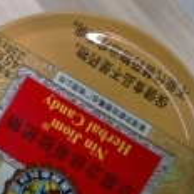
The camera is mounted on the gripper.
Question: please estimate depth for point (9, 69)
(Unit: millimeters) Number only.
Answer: 79

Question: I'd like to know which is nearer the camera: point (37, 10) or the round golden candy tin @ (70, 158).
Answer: round golden candy tin @ (70, 158)

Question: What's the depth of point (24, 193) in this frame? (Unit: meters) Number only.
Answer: 0.078

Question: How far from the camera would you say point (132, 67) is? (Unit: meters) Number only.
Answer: 0.083

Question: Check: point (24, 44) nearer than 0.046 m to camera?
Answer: no

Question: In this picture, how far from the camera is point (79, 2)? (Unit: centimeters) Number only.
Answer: 20.2

